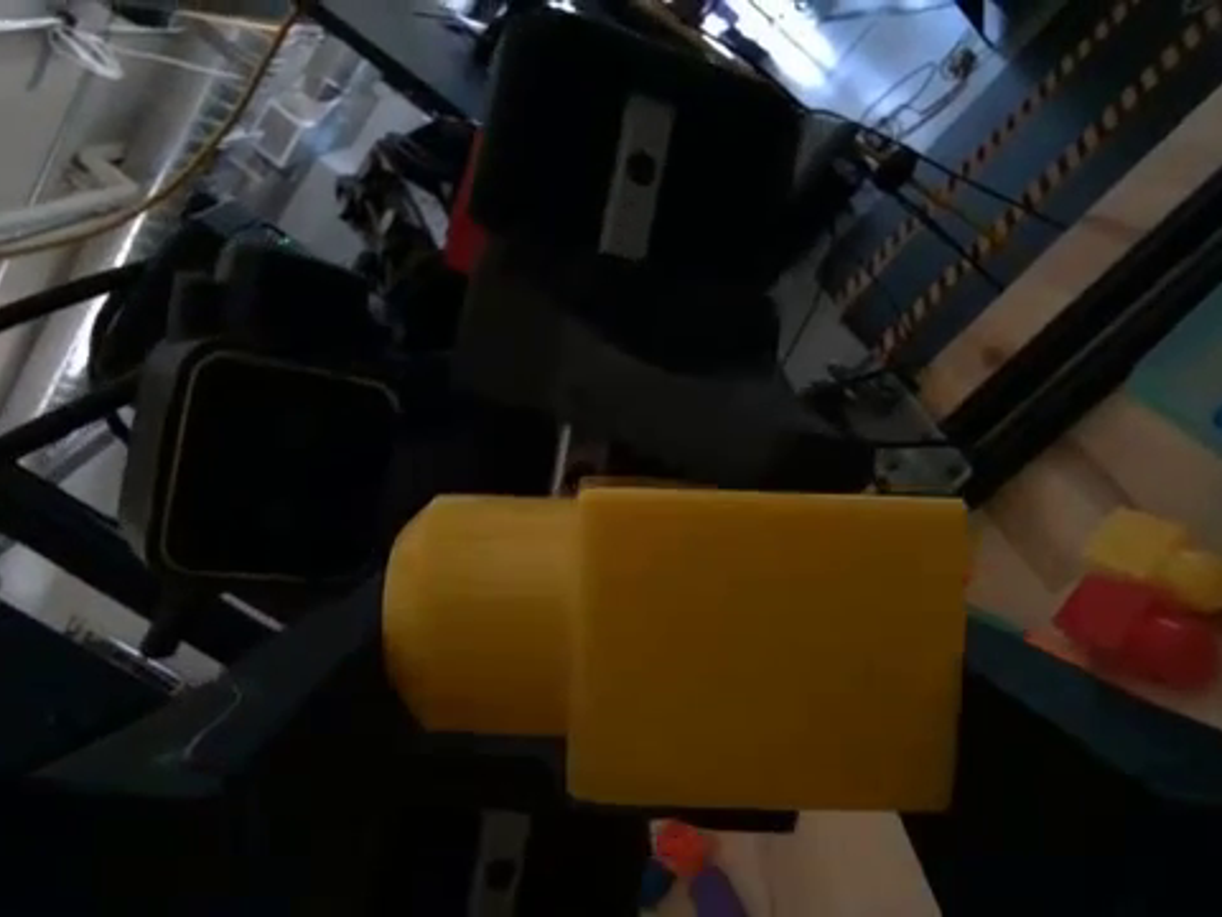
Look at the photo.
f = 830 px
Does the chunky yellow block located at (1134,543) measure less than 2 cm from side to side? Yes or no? no
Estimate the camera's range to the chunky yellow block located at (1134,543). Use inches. The chunky yellow block located at (1134,543) sits about 15.1 in away.
